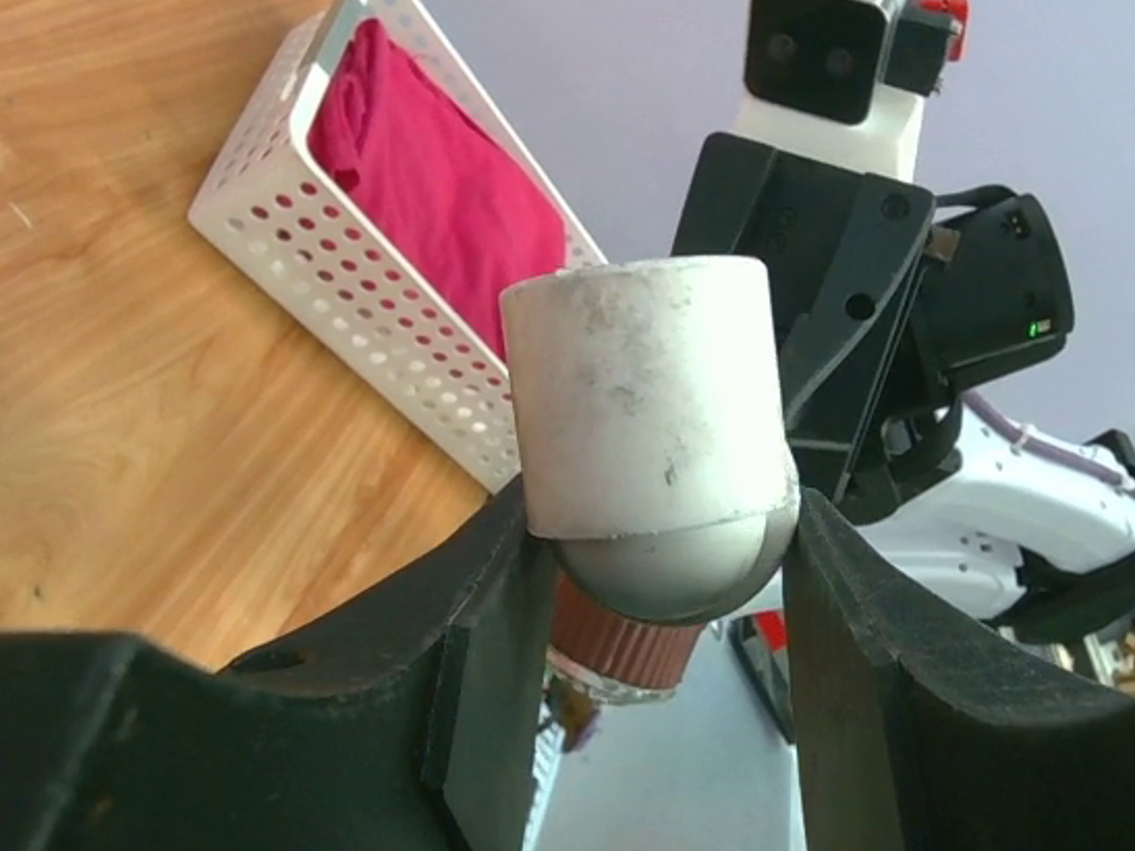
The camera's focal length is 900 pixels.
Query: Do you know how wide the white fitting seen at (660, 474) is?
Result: 3.4 cm.
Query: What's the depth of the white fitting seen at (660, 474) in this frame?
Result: 10.9 cm.
